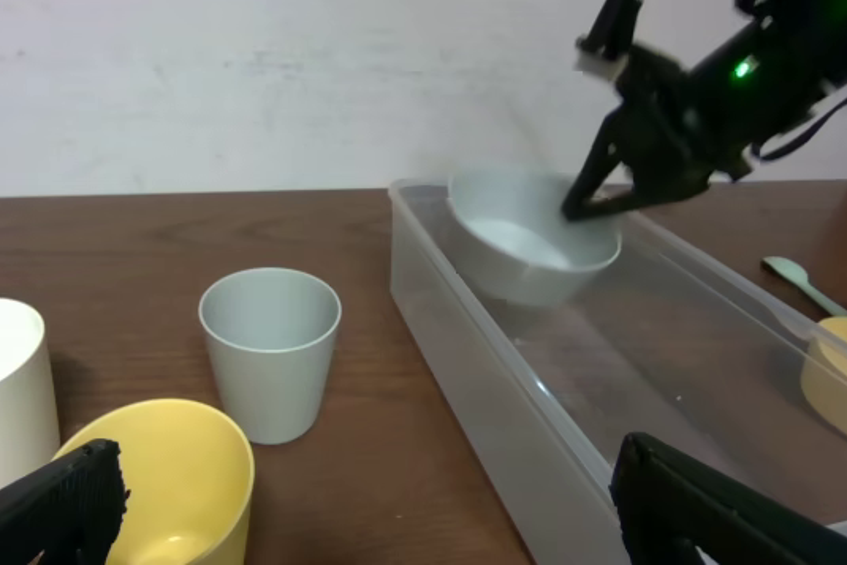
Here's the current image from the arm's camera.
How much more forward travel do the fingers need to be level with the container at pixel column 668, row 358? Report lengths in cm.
Approx. 23.2 cm

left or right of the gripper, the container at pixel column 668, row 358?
Right

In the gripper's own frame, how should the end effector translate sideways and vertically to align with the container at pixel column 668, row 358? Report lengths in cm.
22.1 cm to the right / 13.7 cm down

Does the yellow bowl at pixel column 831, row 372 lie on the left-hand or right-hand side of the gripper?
Right

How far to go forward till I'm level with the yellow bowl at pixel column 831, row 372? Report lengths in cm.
Approx. 14.6 cm

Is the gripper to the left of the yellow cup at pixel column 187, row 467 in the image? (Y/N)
N

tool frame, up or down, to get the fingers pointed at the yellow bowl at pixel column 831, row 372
Down

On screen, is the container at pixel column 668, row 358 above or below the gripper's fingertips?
Above

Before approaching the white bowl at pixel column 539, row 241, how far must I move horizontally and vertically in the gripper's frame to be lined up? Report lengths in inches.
5.8 in to the right / 3.2 in down

